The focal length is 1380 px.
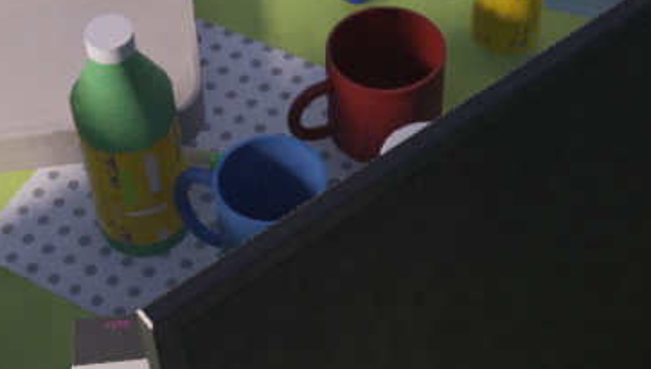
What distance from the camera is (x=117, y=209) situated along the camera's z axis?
920 mm

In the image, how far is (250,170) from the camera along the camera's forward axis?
0.90 m

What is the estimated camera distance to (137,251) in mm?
956

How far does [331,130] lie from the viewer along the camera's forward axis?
100.0 cm
